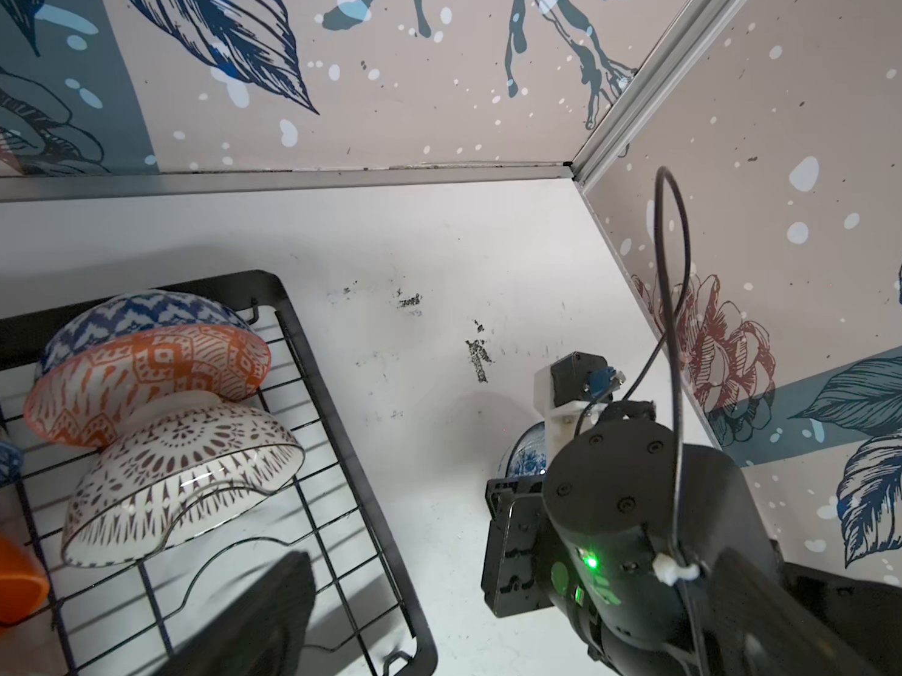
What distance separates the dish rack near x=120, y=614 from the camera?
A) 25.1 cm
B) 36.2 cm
A
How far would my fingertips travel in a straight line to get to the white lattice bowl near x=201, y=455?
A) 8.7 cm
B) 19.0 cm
B
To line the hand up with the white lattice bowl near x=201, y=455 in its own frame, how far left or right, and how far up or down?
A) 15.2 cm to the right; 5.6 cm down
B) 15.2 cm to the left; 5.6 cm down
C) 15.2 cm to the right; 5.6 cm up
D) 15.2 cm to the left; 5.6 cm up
B
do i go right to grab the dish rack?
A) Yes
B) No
B
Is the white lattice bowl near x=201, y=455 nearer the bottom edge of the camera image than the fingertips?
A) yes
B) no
B
